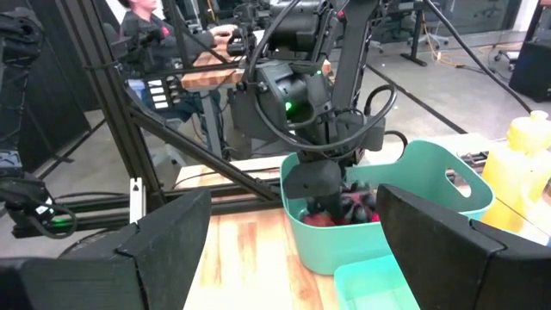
Q1. Move the end effector until it points at the translucent green bin at pixel (331, 246) — how far in each direction, sideways and vertical?
A: 6 centimeters left, then 18 centimeters up
B: 6 centimeters left, then 18 centimeters down
C: 6 centimeters right, then 18 centimeters down
D: 6 centimeters right, then 18 centimeters up
A1. C

Q2. Should you shift left or right to be lined up with the pull-tab lid?
A: left
B: right
A2. B

Q3. How far forward must the end effector still travel before its fingertips draw even with the translucent green bin at pixel (331, 246)?
A: 40 centimeters
B: 28 centimeters
C: 19 centimeters
D: 58 centimeters
A3. C

